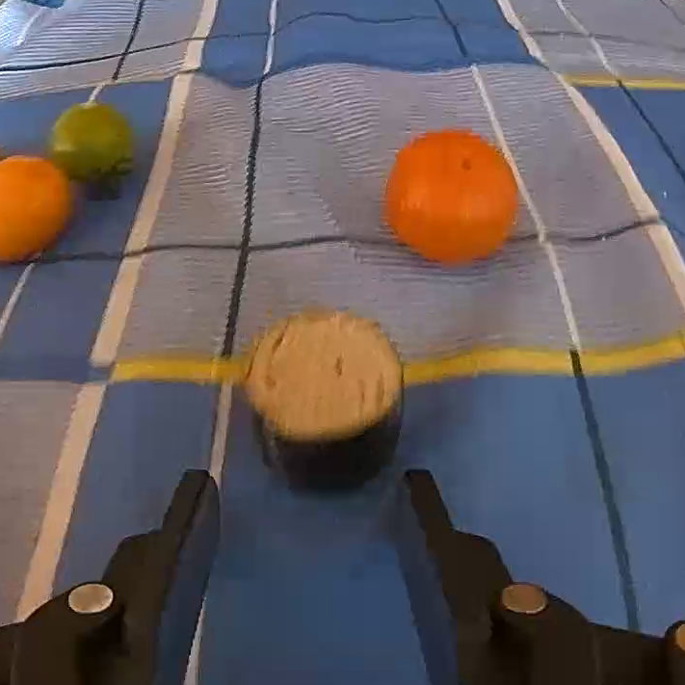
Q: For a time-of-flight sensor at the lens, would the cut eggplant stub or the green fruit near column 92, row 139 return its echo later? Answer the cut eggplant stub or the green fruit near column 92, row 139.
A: The green fruit
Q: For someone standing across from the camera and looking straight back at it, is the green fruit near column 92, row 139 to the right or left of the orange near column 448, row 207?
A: Right
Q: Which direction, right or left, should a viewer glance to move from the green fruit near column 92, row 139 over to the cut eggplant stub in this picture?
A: Right
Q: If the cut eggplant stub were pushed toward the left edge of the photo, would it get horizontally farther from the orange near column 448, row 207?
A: Yes
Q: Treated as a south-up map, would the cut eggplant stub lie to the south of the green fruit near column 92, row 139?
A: No
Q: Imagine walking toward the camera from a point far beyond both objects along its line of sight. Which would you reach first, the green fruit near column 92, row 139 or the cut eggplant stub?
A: The green fruit
